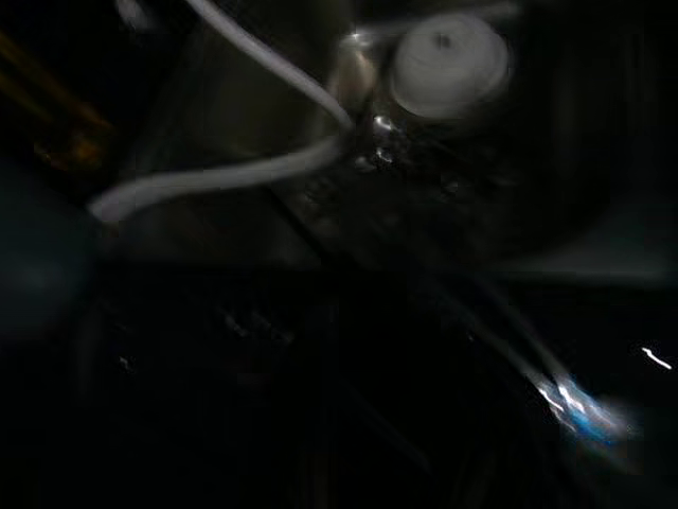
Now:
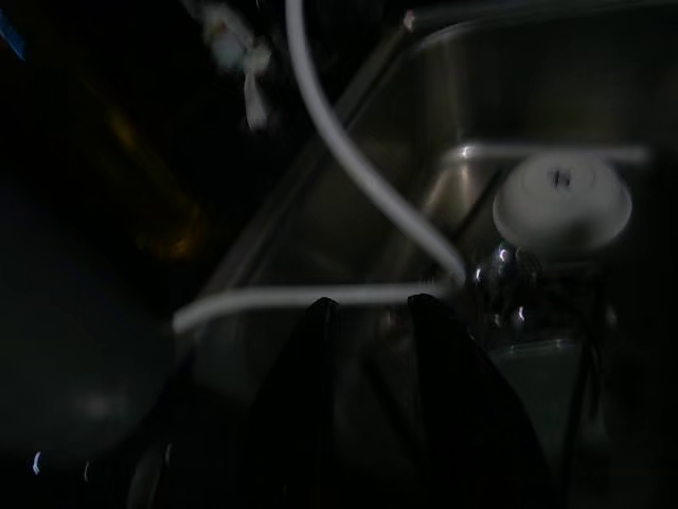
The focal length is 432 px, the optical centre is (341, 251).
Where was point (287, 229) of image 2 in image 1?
[186, 116]
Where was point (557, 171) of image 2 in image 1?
[440, 35]
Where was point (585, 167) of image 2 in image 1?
[464, 25]
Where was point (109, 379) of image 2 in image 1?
[34, 246]
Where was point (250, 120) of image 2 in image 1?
[123, 12]
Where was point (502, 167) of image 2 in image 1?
[393, 42]
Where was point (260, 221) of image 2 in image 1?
[157, 111]
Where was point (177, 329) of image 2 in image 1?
[96, 215]
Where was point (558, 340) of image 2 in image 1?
[458, 184]
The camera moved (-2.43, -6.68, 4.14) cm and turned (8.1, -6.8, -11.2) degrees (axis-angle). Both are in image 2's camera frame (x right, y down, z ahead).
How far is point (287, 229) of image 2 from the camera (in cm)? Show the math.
In image 1: (186, 116)
Lens distortion: small
With the camera's turn undone = (186, 116) rotated by (-8.1, 6.8, 11.2) degrees = (267, 163)
Parallax in y = 163 − 229 = -66 px
Pixels from centre = 163 − 251 = -88 px
Depth = (focal length × move down − pixels from centre × move ahead) ÷ parallax = (432 × (-6.68) − (-88) × 4.14) ÷ (-66) = (-2885.76 − (-364.32)) ÷ (-66) = -2521.44 ÷ (-66) = 38.2 cm
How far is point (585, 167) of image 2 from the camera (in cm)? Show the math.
In image 1: (464, 25)
Lens distortion: small
With the camera's turn undone = (464, 25) rotated by (-8.1, 6.8, 11.2) degrees = (548, 121)
Parallax in y = 121 − 167 = -46 px
Pixels from centre = 121 − 251 = -130 px
Depth = (focal length × move down − pixels from centre × move ahead) ÷ parallax = (432 × (-6.68) − (-130) × 4.14) ÷ (-46) = (-2885.76 − (-538.2)) ÷ (-46) = -2347.56 ÷ (-46) = 51.0 cm
